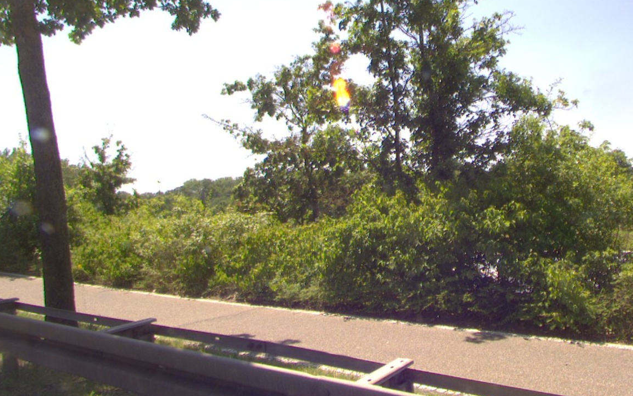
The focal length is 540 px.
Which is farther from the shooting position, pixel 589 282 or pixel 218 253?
pixel 218 253

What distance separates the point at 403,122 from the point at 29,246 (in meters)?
10.3

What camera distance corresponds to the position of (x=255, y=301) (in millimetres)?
8186

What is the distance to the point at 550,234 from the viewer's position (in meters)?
6.69

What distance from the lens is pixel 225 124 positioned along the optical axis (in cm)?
1708

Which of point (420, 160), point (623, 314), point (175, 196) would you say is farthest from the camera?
point (175, 196)

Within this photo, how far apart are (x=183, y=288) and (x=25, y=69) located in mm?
4637

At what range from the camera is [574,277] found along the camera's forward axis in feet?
17.3

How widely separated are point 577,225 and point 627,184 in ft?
2.48

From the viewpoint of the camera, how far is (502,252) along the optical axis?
6.02m

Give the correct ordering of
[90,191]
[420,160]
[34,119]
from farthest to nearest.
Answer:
[90,191], [420,160], [34,119]

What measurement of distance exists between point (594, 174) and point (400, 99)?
4.37 metres

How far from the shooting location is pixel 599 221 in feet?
20.7

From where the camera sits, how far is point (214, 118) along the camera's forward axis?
1690 cm

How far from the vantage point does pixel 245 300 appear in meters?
8.31

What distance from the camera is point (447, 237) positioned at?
645cm

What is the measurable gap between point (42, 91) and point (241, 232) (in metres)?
4.40

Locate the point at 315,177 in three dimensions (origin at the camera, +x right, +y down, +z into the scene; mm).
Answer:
(15, -664, 18274)

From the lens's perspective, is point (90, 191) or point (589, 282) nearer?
point (589, 282)

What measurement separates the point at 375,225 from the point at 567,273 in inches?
99.0

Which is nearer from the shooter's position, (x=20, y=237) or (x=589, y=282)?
(x=589, y=282)

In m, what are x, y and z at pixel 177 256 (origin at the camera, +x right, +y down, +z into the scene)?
(-2.43, 0.99, 9.90)

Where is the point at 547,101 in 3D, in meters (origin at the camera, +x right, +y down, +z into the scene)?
(3.59, -1.45, 8.13)
